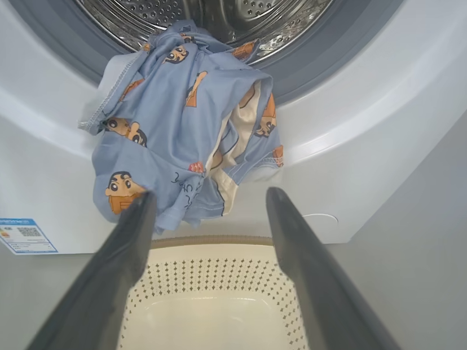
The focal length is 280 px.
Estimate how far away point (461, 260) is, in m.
0.50
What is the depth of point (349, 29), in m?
0.23
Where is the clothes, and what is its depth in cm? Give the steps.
Position in the image: (211, 194)
Edges: (99, 141), (275, 106)
Apparent size = √((275 - 99)² + (141 - 106)²) = 179 px
Real size ≈ 15.5 cm
Distance = focal length · real size / apparent size = 280 · 15.5 / 179 = 24.2 cm
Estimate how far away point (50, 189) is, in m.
0.30
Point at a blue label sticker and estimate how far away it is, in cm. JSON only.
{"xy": [20, 235], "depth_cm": 36.2}
